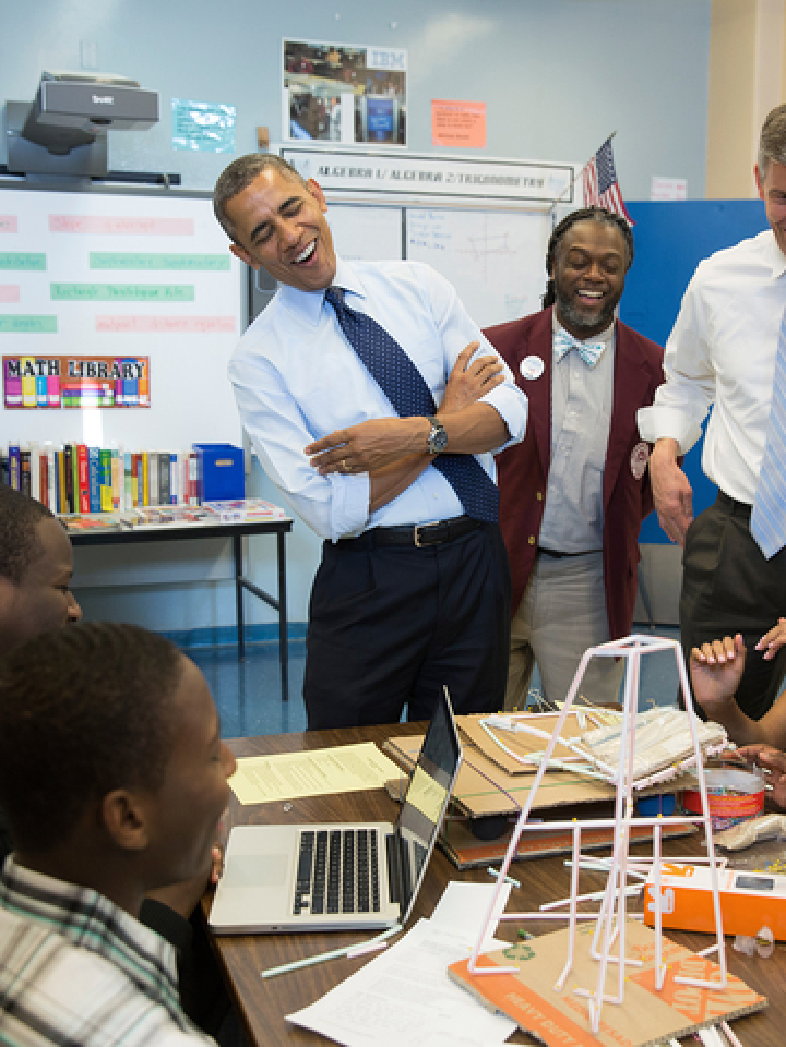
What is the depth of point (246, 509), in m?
4.547
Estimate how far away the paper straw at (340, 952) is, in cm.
114.2
